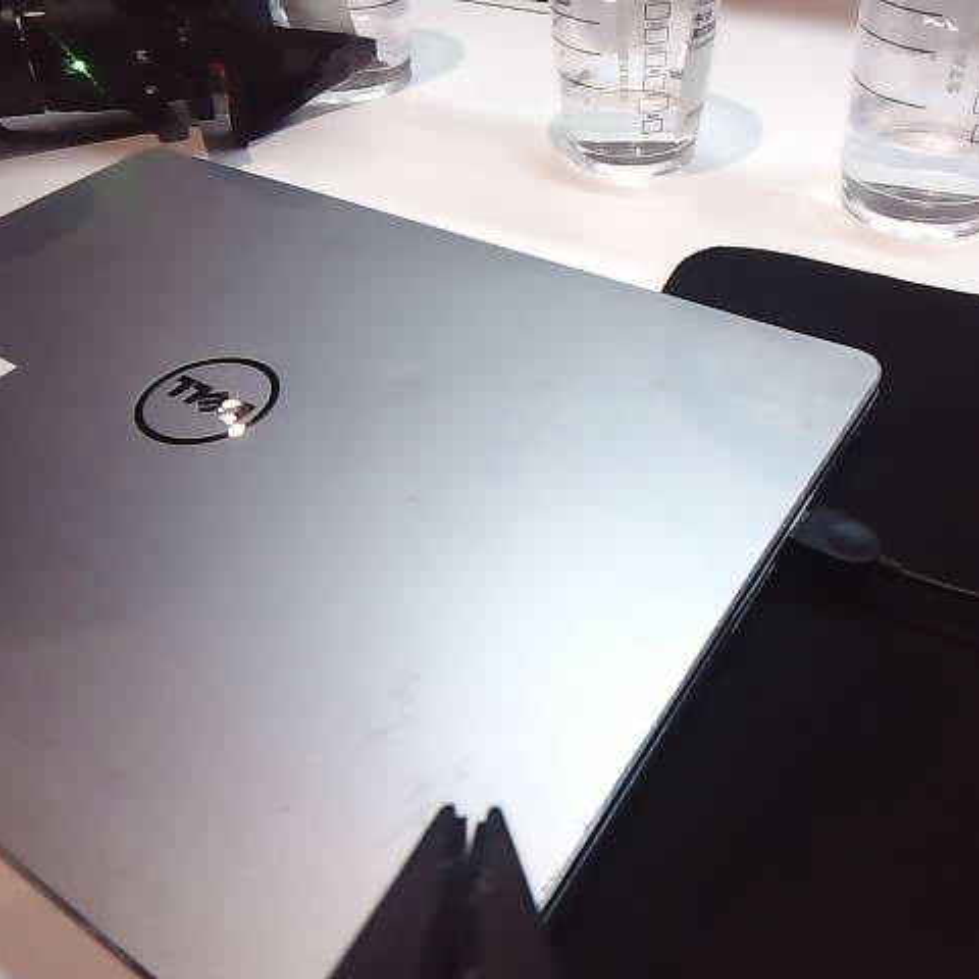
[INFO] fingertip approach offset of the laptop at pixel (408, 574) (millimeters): 111
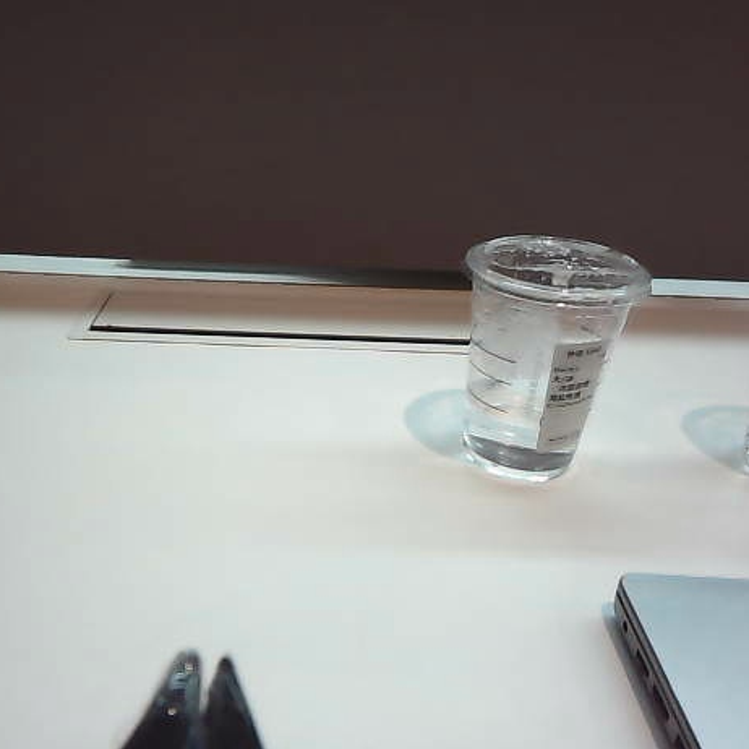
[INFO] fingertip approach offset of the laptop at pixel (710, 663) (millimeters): 137
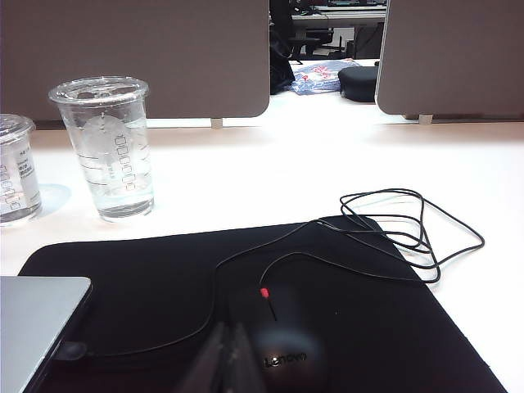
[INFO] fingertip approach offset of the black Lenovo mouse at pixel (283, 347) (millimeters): 93
